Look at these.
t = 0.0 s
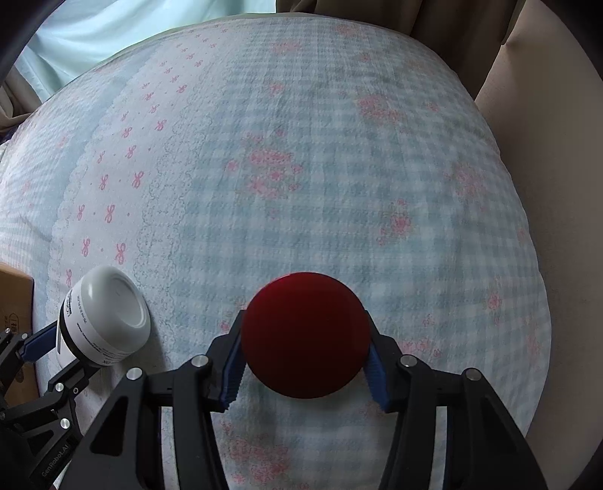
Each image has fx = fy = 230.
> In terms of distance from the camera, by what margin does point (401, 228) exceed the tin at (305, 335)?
2.2 inches.
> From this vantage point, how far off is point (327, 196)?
5.8 inches.
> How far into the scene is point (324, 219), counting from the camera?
5.6 inches.
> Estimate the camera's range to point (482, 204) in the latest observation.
6.1 inches.
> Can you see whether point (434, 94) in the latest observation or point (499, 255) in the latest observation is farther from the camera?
Point (434, 94) in the latest observation.
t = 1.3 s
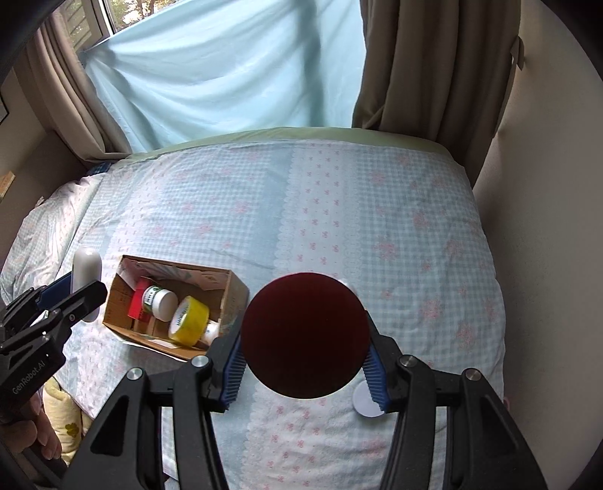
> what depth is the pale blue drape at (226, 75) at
26.9 inches.
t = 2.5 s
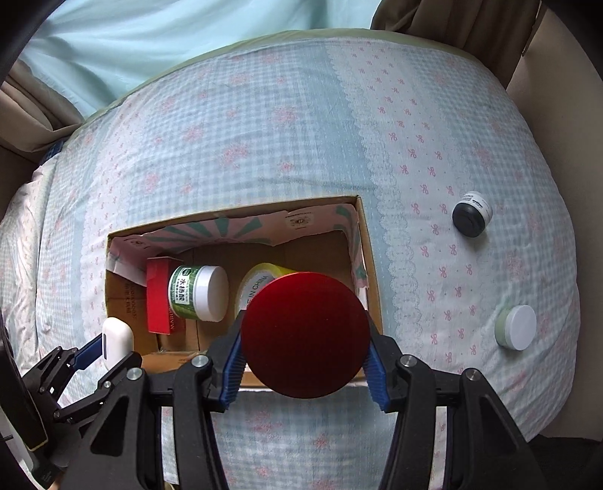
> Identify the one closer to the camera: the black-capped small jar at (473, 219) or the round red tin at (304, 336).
The round red tin.
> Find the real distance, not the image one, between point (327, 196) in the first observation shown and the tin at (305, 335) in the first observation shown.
3.7 inches.
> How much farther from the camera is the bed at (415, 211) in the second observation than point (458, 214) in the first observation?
13.7 inches.
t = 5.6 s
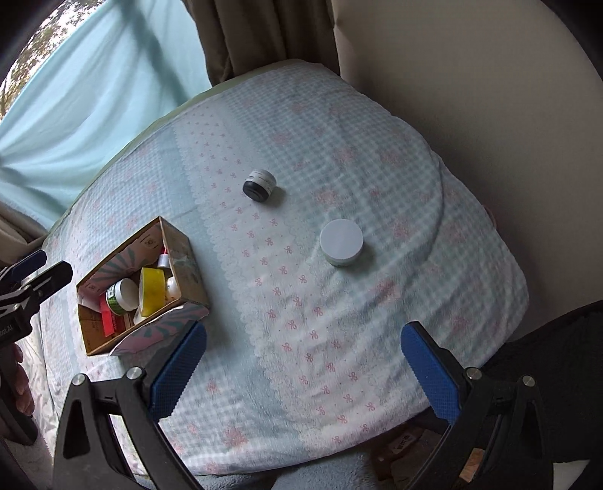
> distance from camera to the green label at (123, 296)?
14.3 inches.
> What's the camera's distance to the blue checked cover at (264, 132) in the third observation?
12.9 inches.
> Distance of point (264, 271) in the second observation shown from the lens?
18.8 inches.
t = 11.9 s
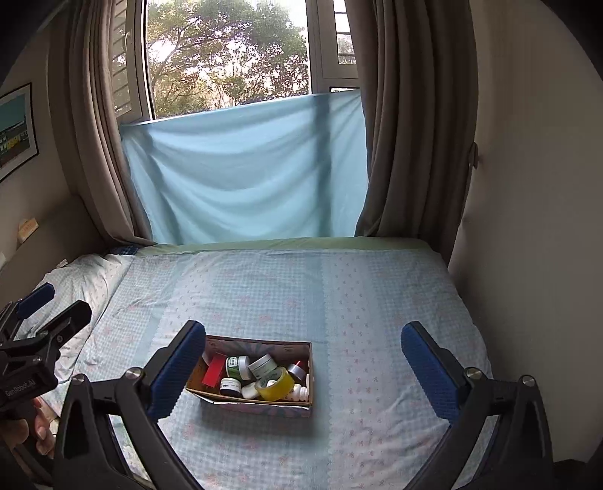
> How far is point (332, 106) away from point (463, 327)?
40.2 inches.
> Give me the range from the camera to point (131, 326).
27.7 inches.
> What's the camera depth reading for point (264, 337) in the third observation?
3.4 inches.
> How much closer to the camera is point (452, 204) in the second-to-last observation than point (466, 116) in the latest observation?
8.9 inches.
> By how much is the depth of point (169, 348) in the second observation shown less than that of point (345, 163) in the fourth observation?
3.5 inches.
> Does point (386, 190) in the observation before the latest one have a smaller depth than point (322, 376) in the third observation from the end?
No.
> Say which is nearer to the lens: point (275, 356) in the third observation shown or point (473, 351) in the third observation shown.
Point (275, 356) in the third observation shown.
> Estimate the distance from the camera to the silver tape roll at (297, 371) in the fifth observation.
21.5 inches.
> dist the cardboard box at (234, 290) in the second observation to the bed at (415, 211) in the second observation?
17.2 inches.
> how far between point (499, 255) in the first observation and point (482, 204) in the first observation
1.9 inches.
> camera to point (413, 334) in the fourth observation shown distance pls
3.9 inches.
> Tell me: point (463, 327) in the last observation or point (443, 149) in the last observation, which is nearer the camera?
Point (463, 327) in the last observation.
